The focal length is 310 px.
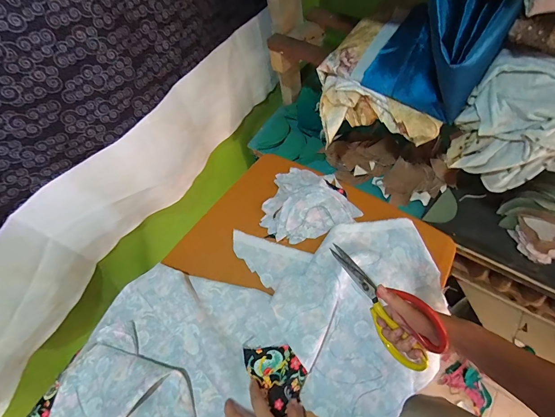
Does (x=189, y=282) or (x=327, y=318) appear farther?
(x=189, y=282)

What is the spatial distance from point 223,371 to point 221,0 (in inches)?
28.16

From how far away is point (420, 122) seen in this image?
0.522m

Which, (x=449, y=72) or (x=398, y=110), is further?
(x=398, y=110)

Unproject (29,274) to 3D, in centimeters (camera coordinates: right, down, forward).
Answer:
(-44.2, 11.9, 60.2)

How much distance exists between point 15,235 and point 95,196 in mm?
138

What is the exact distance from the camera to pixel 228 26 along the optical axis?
715mm

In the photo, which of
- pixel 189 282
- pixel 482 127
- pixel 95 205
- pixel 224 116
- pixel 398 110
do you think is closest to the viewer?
pixel 482 127

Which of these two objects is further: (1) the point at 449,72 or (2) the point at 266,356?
(2) the point at 266,356

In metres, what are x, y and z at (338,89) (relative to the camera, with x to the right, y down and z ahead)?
(0.120, -0.227, 0.583)

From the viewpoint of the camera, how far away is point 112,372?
1.699 feet

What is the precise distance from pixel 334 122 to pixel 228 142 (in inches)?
16.40

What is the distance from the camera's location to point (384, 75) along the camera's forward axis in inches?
20.36

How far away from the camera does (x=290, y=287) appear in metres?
0.541

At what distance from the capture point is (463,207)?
69.0 centimetres

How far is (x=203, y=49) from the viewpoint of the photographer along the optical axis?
2.264 feet

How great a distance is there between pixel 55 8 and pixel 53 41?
0.138 ft

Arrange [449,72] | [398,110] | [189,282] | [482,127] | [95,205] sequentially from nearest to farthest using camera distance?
1. [449,72]
2. [482,127]
3. [398,110]
4. [189,282]
5. [95,205]

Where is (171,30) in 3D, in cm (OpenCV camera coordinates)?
(-19.6, -33.4, 60.6)

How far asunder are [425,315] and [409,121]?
1.076 ft

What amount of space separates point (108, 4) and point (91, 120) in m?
0.180

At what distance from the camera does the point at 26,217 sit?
1.855 feet

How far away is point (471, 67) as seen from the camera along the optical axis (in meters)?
0.406
